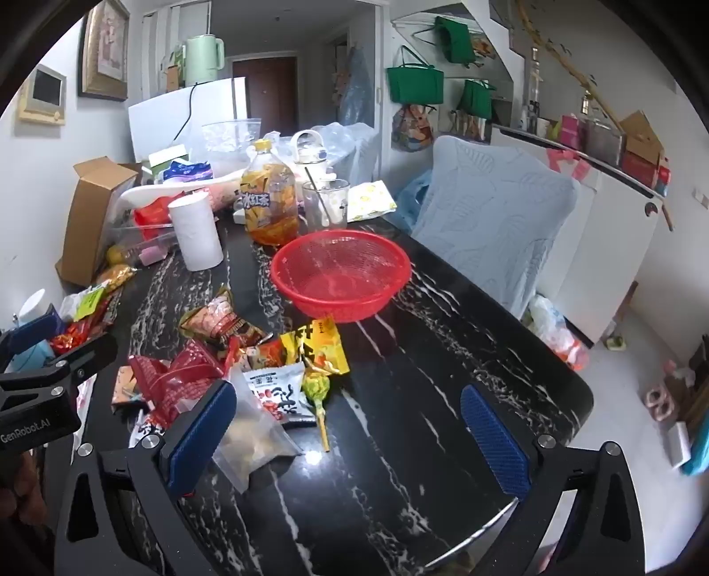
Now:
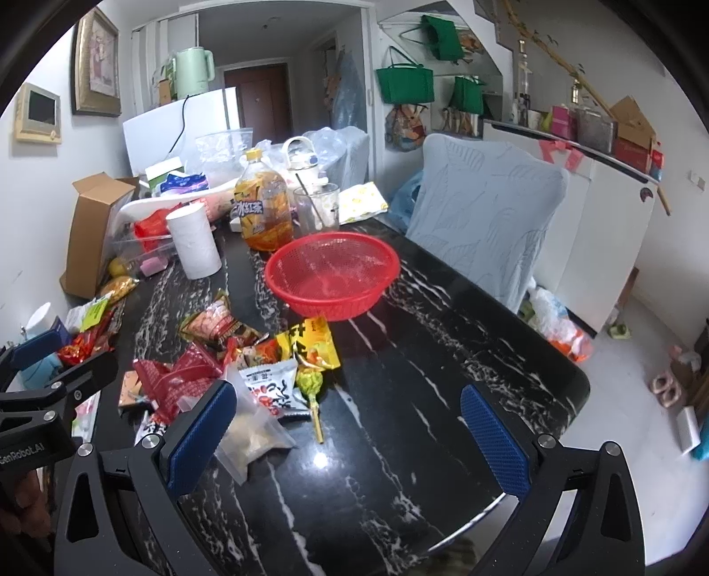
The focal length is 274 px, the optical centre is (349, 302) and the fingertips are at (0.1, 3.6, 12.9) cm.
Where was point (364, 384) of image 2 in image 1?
[372, 391]
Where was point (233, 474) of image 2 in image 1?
[233, 482]
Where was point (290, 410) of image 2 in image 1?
[295, 416]
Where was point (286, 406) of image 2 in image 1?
[292, 412]
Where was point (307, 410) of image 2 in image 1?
[313, 416]
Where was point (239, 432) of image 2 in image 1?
[242, 441]
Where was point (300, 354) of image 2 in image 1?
[307, 357]
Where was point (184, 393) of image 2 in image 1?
[183, 395]
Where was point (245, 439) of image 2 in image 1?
[249, 447]
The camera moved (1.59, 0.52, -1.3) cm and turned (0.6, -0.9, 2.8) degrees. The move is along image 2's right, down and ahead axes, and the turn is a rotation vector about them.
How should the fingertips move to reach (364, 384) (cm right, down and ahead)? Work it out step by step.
In image 1: (372, 391)
Lens distortion: small
Corrected for the turn = (372, 391) rotated by (-0.6, 0.9, -2.8) degrees = (381, 393)
Parallax in x = 381 - 364 = 17 px
Pixels from centre = 381 - 349 = 32 px
Depth = (focal length × move right - pixels from centre × move ahead) / parallax = (274 × 1.59 - 32 × (-1.3)) / 17 = (435.66 - (-41.6)) / 17 = 477.26 / 17 = 28.1 cm
Right of the camera ≈ 1.6 cm
Down from the camera ≈ 8.7 cm
From the fingertips = (right, down, depth) - fingertips = (1.6, 8.7, 28.1) - (0.1, 3.6, 12.9) = (1.5, 5.1, 15.2) cm
Would the fingertips close on that exact spot? no
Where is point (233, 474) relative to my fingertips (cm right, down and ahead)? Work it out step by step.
In image 1: (233, 482)
Lens distortion: too large to triangulate
Depth ≈ 18.4 cm
Right of the camera ≈ -9.9 cm
Down from the camera ≈ 14.7 cm
From the fingertips = (right, down, depth) - fingertips = (-9.9, 14.7, 18.4) - (0.1, 3.6, 12.9) = (-10.0, 11.1, 5.5) cm
Would the fingertips close on that exact spot? no
